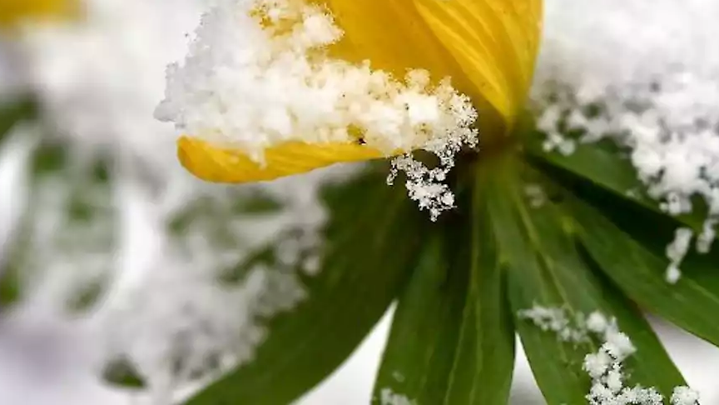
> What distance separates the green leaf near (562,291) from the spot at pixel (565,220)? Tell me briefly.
Approximately 0.005 meters.
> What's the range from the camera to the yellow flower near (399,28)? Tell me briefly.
Estimated at 0.077 meters.
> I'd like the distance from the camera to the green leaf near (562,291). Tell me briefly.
About 0.083 meters.
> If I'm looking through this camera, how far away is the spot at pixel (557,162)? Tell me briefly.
I'd say 0.087 meters.
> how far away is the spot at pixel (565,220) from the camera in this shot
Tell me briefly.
The depth is 0.086 meters.
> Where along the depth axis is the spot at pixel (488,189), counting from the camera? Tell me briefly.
It's 0.087 meters away.
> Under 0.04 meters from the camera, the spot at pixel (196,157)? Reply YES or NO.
NO
